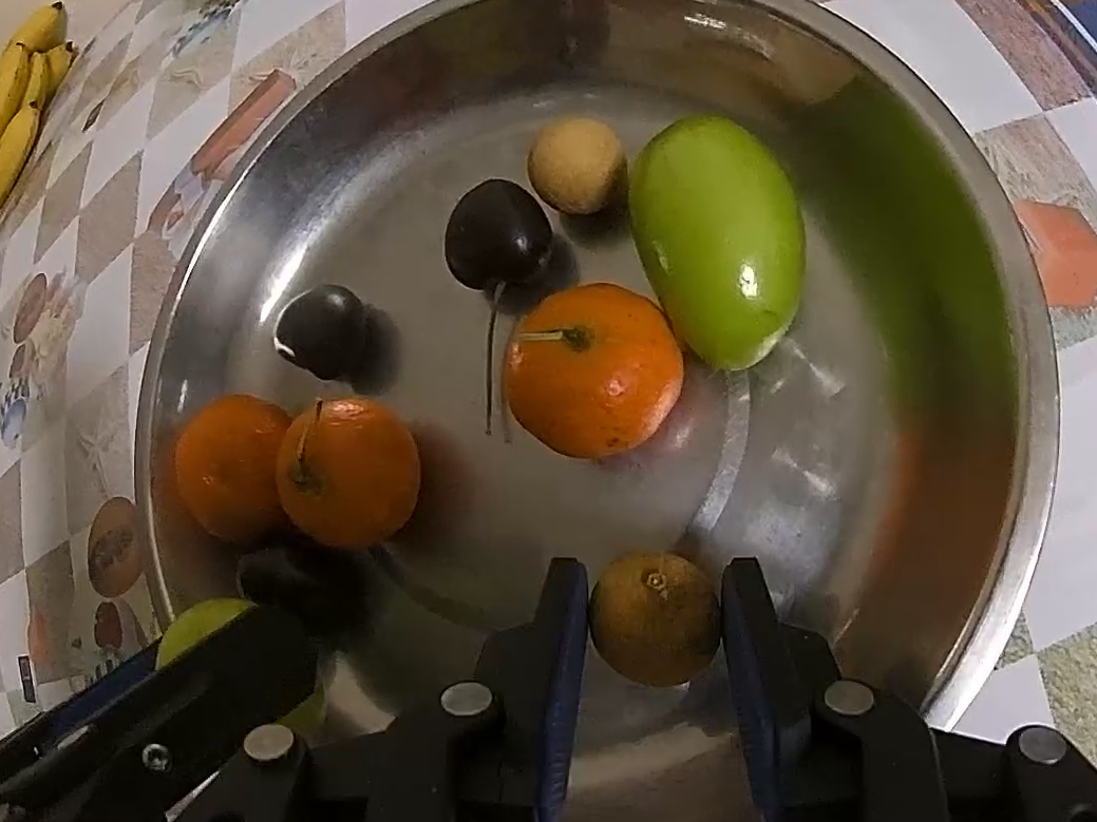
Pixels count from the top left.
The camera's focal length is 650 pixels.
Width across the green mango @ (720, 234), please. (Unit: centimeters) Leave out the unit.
3
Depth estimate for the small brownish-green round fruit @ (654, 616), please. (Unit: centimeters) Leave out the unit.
11
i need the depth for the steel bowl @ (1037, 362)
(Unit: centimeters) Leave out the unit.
10
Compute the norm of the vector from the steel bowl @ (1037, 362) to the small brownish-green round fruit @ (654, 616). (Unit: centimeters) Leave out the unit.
8
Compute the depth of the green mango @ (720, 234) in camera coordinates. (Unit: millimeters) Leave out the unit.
119
